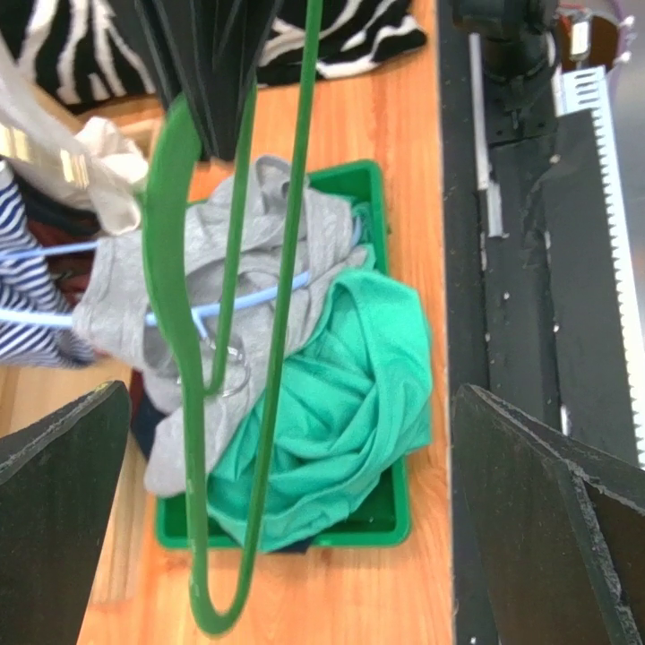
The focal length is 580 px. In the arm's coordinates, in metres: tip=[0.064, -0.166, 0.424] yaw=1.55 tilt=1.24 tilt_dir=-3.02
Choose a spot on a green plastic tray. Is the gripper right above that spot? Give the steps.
Green plastic tray: at (376, 527)
Spot straight below the gripper: (478, 493)
Error right in the picture ≈ -0.080 m
Error up in the picture ≈ -0.029 m
Picture right, in the arm's axes = (cos(yaw), sin(yaw)) = (cos(1.55), sin(1.55)) = (0.021, 1.000)
Picture up, in the arm's axes = (-sin(yaw), cos(yaw)) = (-1.000, 0.021)
Move = error right × picture right + error up × picture up = -0.080 × (0.021, 1.000) + (-0.029) × (-1.000, 0.021) = (0.027, -0.081) m
Target = tip + move = (0.064, -0.166) + (0.027, -0.081) = (0.091, -0.247) m
Length of the move = √(0.027² + (-0.081)²) = 0.085 m
Lined up (within 0.02 m)? 0.085 ≥ 0.02, so no
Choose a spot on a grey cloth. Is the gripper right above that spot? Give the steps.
Grey cloth: at (109, 314)
Spot straight below the gripper: (478, 493)
Error right in the picture ≈ -0.233 m
Error up in the picture ≈ 0.122 m
Picture right, in the arm's axes = (cos(yaw), sin(yaw)) = (cos(1.55), sin(1.55)) = (0.021, 1.000)
Picture up, in the arm's axes = (-sin(yaw), cos(yaw)) = (-1.000, 0.021)
Move = error right × picture right + error up × picture up = -0.233 × (0.021, 1.000) + 0.122 × (-1.000, 0.021) = (-0.127, -0.230) m
Target = tip + move = (0.064, -0.166) + (-0.127, -0.230) = (-0.063, -0.396) m
Length of the move = √((-0.127)² + (-0.230)²) = 0.263 m
Lined up (within 0.02 m)? 0.263 ≥ 0.02, so no
